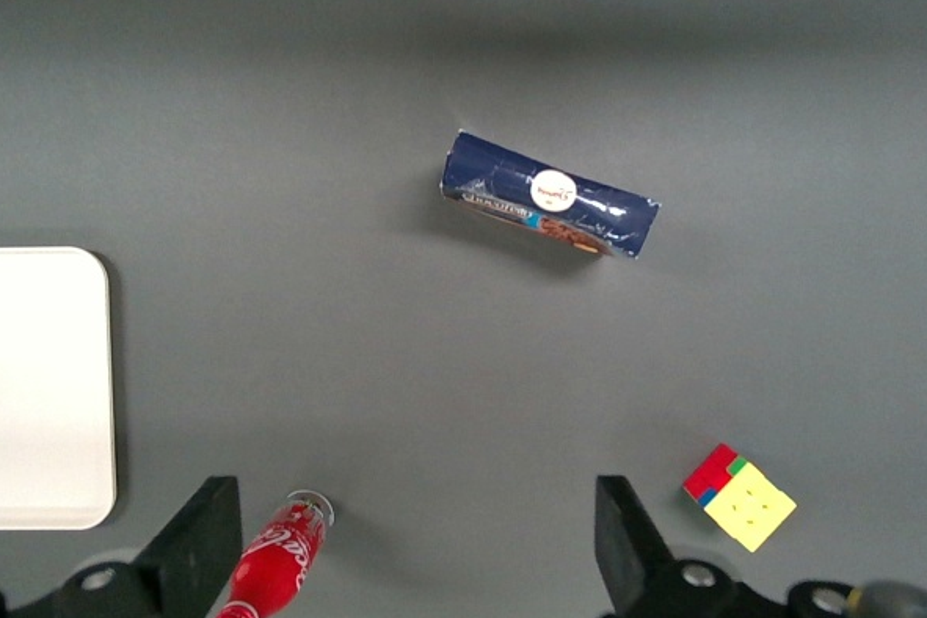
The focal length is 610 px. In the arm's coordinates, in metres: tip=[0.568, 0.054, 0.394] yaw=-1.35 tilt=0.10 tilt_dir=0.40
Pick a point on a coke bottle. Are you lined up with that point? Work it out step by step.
Coke bottle: at (273, 565)
Going straight down, the gripper lands at: (450, 324)
Gap right in the picture: about -0.133 m
Gap up in the picture: about -0.169 m
Picture right, in the arm's axes = (cos(yaw), sin(yaw)) = (cos(-1.35), sin(-1.35)) = (0.219, -0.976)
Picture up, in the arm's axes = (-sin(yaw), cos(yaw)) = (0.976, 0.219)
Move = gap right * picture right + gap up * picture up = -0.133 * (0.219, -0.976) + (-0.169) * (0.976, 0.219) = (-0.194, 0.093) m
New position = tip + move = (0.568, 0.054) + (-0.194, 0.093) = (0.374, 0.147) m
Distance to move = sqrt((-0.194)^2 + 0.093^2) = 0.215 m
Lined up (within 0.02 m)? 0.215 >= 0.02, so no
